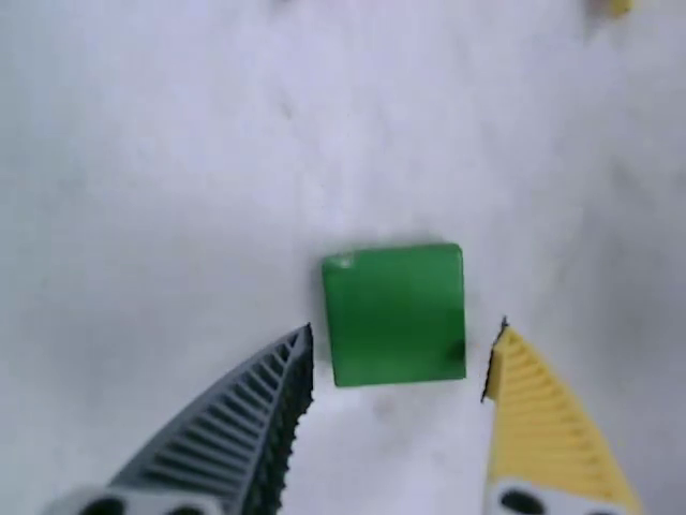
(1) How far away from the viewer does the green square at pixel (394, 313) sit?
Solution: The camera is 12.4 cm from the green square at pixel (394, 313).
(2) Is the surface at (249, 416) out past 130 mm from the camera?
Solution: no
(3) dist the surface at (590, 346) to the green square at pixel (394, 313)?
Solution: About 5.5 cm, straight-line.
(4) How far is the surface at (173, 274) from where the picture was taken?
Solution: 13.1 cm.
